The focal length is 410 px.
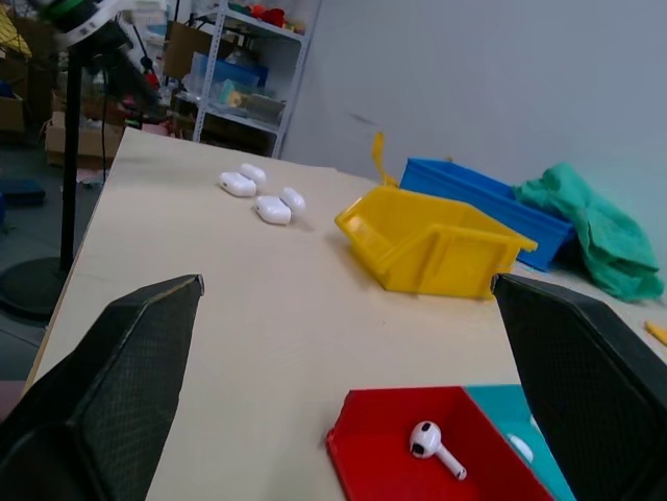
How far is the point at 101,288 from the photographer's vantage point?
0.29 metres

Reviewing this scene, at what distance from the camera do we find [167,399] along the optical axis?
0.08m

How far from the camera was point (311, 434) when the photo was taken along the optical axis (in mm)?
224

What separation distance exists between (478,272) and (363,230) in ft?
0.44

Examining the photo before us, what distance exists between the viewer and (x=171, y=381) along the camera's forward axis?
8.2 centimetres

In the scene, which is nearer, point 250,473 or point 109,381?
point 109,381

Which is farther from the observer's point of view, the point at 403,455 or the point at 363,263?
the point at 363,263

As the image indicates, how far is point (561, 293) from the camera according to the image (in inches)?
3.10

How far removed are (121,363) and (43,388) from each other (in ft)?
0.03

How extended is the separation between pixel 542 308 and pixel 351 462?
0.16m

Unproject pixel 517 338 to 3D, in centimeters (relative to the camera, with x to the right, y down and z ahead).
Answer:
(4.2, 2.0, 9.1)

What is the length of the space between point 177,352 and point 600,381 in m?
0.08

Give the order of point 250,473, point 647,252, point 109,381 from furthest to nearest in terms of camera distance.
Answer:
point 647,252 → point 250,473 → point 109,381

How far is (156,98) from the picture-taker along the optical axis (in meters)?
0.48

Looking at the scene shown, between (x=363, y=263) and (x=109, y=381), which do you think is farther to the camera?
(x=363, y=263)

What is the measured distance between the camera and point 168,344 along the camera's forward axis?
8.0cm

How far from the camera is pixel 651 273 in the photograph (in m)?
0.65

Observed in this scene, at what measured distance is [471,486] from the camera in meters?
0.21

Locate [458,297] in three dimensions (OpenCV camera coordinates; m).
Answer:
(0.143, 0.052, 0.451)

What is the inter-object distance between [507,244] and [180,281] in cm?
39.1

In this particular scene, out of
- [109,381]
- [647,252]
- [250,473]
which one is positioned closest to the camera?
[109,381]

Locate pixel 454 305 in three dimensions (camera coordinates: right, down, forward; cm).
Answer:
(13.5, 5.8, 43.6)

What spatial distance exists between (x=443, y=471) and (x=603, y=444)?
180 millimetres
